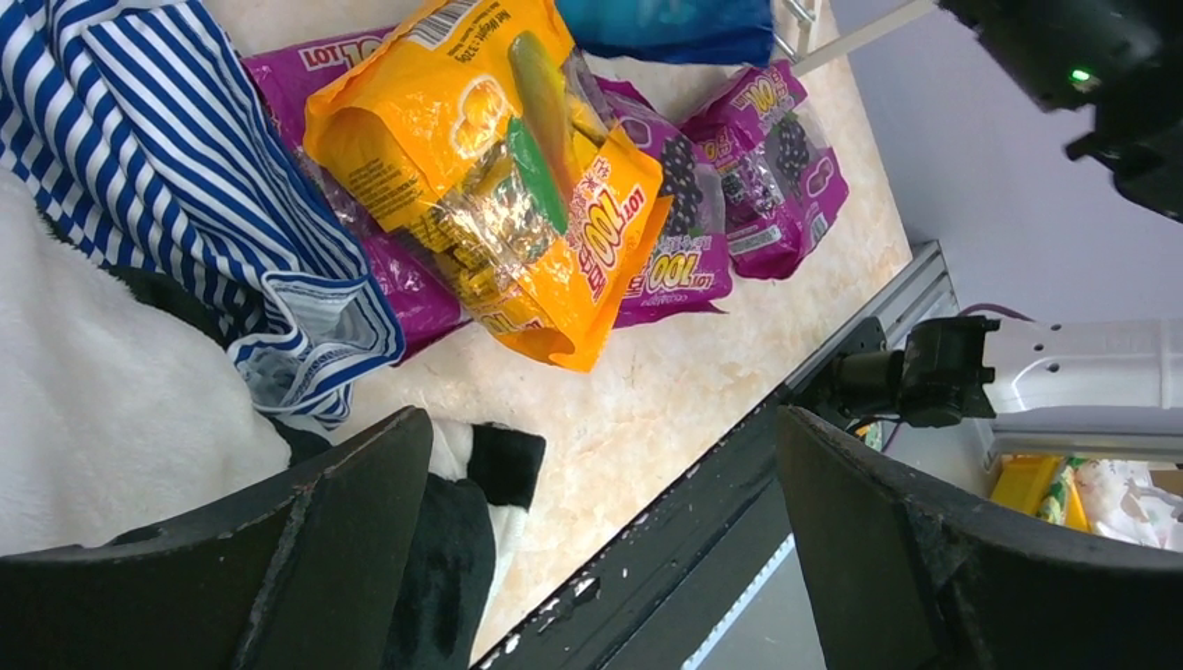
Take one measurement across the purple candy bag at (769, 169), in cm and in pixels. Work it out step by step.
Actual size ≈ 15.7 cm
Edges: (734, 76), (803, 257)
Size in pixels = √((803 - 734)² + (257 - 76)²) = 194 px
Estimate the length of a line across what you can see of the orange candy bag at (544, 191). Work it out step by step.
Actual size ≈ 16.3 cm
Edges: (389, 36), (630, 277)
Size in pixels = √((630 - 389)² + (277 - 36)²) = 341 px
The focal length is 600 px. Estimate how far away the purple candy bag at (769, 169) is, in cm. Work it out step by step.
Distance = focal length × actual size / size in pixels = 600 × 15.7 / 194 = 48.6 cm
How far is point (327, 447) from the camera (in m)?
0.233
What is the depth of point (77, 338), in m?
0.147
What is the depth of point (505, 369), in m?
0.391
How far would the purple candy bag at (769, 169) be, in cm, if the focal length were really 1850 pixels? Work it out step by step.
Distance = focal length × actual size / size in pixels = 1850 × 15.7 / 194 = 149.7 cm
